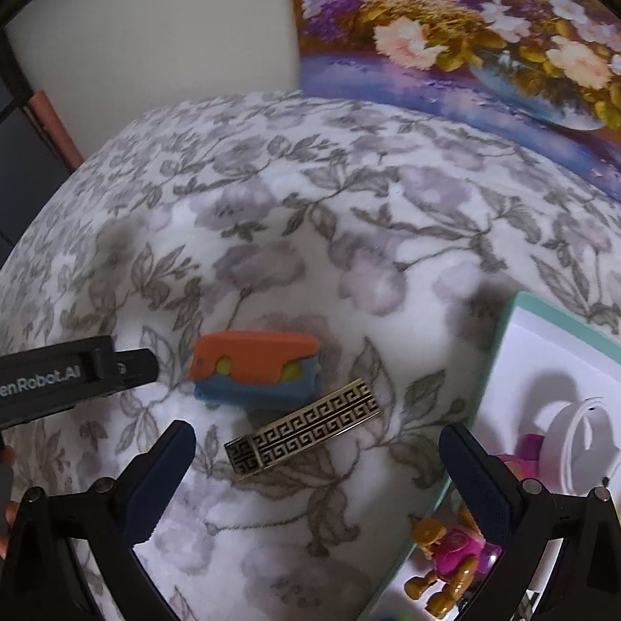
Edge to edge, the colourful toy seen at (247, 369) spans 4.1 cm.
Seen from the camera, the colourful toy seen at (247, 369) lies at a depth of 14.8 cm.
